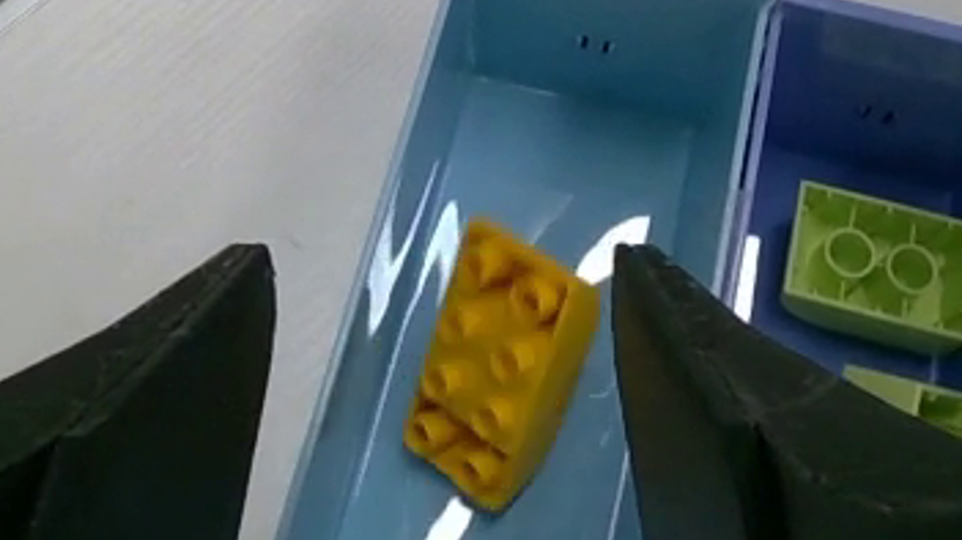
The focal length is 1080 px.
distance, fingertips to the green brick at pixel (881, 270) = 0.166 m
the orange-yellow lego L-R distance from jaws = Right: 0.015 m
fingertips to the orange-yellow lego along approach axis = 0.047 m
